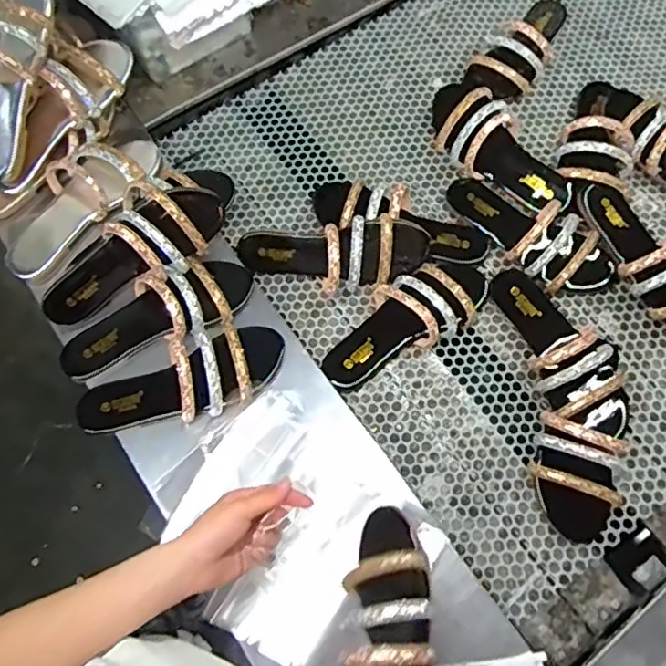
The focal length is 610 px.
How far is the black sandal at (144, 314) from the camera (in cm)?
75.7
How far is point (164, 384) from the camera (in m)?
0.68
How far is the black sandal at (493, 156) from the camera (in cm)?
85.2
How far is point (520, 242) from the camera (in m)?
0.78
